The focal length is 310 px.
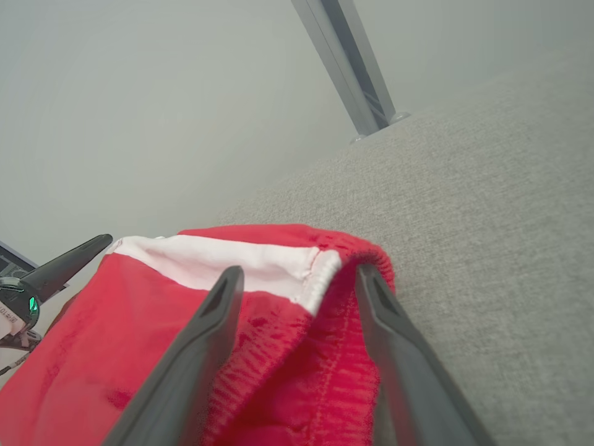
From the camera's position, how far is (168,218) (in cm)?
71.0

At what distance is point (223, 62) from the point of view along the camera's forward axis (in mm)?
501

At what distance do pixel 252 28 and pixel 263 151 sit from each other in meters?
0.19

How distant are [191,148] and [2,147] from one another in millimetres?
425

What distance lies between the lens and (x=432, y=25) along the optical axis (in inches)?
17.39

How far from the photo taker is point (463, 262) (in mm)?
114

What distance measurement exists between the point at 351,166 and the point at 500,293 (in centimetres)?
15.2

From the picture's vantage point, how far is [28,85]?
0.55m

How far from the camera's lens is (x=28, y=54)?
522 millimetres

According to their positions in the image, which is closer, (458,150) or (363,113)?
(458,150)

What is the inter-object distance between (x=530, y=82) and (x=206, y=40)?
17.87 inches

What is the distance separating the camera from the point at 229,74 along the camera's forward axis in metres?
0.51

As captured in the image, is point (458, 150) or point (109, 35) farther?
point (109, 35)

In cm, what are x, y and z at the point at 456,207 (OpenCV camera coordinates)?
(7.2, -0.7, 13.8)

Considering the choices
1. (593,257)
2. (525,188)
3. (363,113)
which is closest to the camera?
(593,257)

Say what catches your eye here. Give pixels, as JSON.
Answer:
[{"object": "garment", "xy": [296, 347]}]

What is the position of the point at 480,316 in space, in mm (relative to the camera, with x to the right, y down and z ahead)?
(60, 30, 96)

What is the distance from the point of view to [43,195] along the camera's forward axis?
27.74 inches
